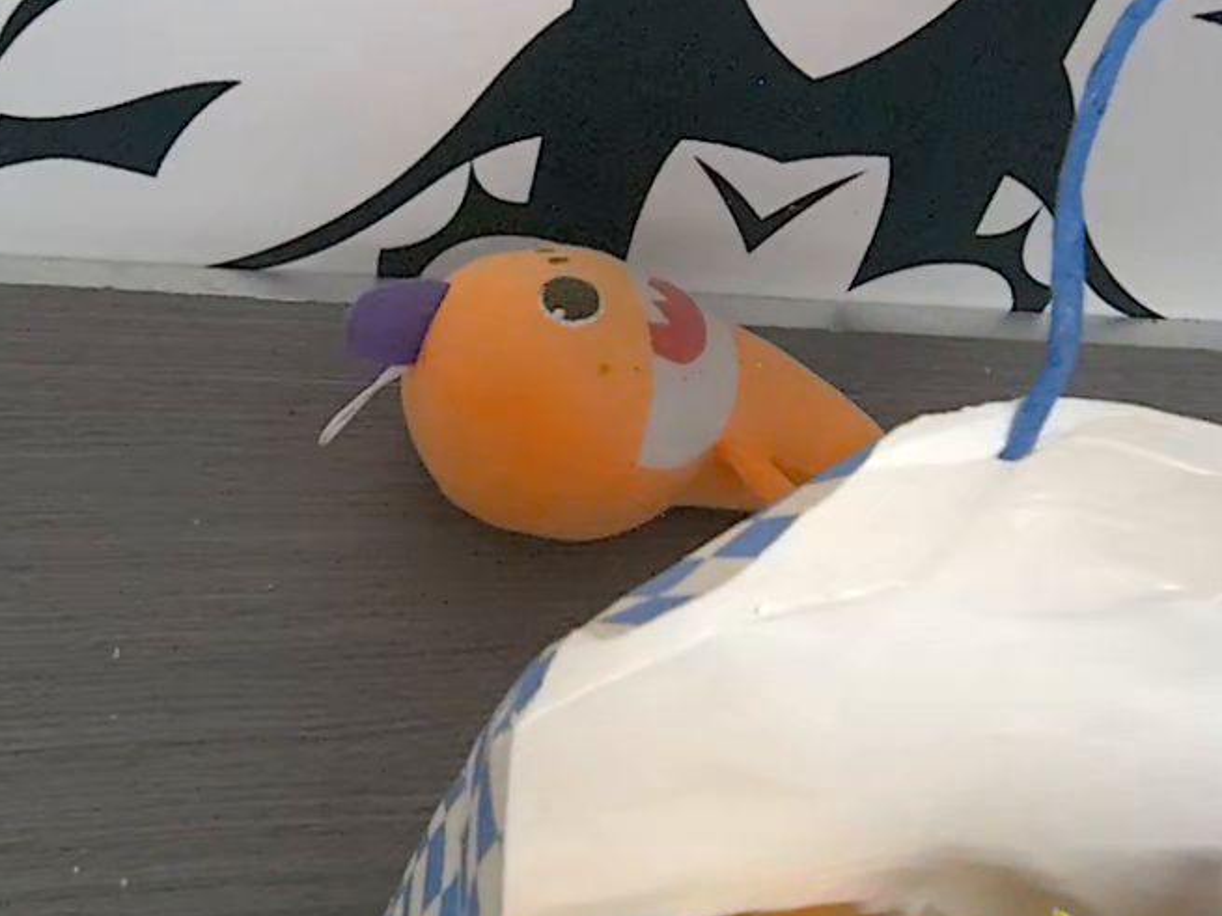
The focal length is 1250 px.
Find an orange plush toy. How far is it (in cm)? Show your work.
Location: (594, 405)
Edges: (588, 252), (640, 523)
Size in the image = √((640 - 588)² + (523 - 252)²) = 276 px
Actual size ≈ 9.4 cm
Distance from the camera = focal length × actual size / size in the image = 1250 × 9.4 / 276 = 42.6 cm
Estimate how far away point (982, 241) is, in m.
0.639
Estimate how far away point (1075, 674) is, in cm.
27.0
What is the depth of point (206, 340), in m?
0.526
